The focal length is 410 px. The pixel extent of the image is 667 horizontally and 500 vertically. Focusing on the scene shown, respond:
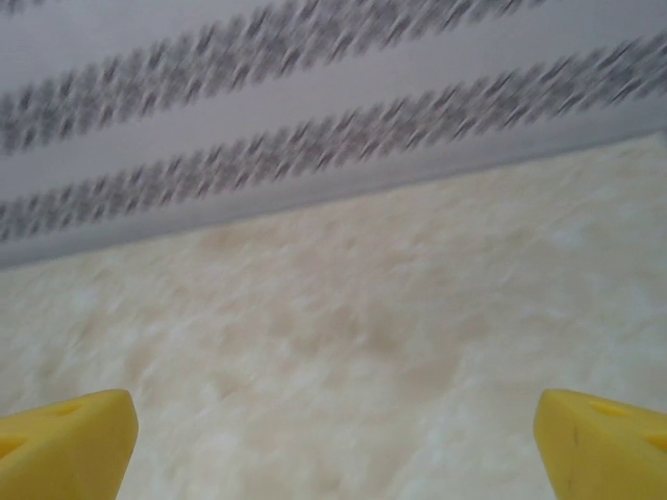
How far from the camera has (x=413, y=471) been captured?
308 mm

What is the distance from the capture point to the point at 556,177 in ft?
1.526

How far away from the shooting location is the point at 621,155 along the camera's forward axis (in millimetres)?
461

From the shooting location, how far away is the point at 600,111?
45.3 cm

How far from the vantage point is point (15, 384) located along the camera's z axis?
469 mm

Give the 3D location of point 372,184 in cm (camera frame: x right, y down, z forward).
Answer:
(5.0, -9.0, 53.2)

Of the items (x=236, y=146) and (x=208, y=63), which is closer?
(x=208, y=63)

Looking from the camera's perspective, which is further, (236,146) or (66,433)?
(236,146)

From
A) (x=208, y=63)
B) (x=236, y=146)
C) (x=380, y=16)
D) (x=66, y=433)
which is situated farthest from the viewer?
(x=236, y=146)

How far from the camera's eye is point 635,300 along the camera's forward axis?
0.348m

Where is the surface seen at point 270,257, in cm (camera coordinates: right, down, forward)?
(-7.7, 0.4, 49.8)

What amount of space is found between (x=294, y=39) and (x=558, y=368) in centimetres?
39.7

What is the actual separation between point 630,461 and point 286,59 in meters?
0.454

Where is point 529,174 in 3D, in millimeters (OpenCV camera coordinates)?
(230, -94, 478)

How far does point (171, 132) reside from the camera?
19.99 inches

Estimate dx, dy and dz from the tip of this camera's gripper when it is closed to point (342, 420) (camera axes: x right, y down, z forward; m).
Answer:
(0.007, 0.105, 0.253)

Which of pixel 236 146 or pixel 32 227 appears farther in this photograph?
pixel 32 227

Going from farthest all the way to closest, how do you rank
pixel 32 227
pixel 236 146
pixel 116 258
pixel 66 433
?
pixel 32 227 > pixel 116 258 > pixel 236 146 > pixel 66 433

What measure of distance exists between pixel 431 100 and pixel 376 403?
32.5 centimetres

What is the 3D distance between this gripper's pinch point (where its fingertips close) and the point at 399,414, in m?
0.268

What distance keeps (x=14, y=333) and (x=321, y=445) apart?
45.3 cm

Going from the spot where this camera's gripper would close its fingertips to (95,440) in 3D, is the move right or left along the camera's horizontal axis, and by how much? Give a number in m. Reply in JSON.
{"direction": "left", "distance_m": 0.047}

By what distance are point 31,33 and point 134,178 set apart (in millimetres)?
189

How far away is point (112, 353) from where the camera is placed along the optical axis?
46.2 centimetres

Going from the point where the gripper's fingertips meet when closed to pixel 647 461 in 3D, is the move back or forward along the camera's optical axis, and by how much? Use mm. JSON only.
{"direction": "back", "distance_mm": 32}

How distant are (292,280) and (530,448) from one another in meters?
0.278

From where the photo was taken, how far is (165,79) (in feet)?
1.513
